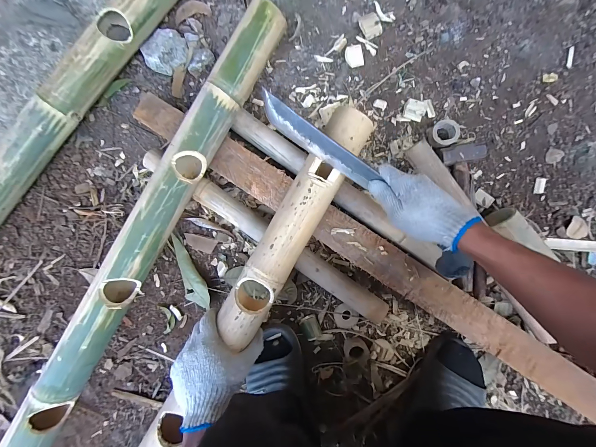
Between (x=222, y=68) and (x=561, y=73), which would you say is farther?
(x=561, y=73)

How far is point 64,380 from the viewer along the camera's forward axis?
417mm

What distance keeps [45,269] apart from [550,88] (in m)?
1.038

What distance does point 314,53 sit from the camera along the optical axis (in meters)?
0.515

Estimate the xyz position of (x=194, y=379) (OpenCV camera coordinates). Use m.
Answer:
(-0.148, 0.222, 0.374)

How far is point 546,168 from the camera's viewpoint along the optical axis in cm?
50.8

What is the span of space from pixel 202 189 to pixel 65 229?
0.296 metres

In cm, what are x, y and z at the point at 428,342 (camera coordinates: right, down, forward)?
(25.6, 23.3, 51.4)

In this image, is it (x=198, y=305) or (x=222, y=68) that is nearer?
(x=222, y=68)

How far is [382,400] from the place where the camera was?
19.96 inches

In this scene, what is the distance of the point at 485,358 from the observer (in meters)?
0.511

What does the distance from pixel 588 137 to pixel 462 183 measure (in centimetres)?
24.8

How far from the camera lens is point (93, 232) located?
526mm

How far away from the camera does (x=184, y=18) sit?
1.719 feet

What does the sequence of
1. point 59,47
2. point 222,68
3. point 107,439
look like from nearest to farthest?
point 222,68
point 59,47
point 107,439

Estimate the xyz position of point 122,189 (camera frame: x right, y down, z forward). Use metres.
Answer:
(-0.355, -0.069, 0.534)

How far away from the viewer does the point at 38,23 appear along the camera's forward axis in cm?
44.1

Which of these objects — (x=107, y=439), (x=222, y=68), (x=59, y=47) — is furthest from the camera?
(x=107, y=439)

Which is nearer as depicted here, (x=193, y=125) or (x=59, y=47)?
(x=193, y=125)

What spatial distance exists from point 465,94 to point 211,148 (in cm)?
49.3

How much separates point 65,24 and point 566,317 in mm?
843

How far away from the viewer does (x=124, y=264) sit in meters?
0.417

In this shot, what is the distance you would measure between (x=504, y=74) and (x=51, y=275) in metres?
0.971
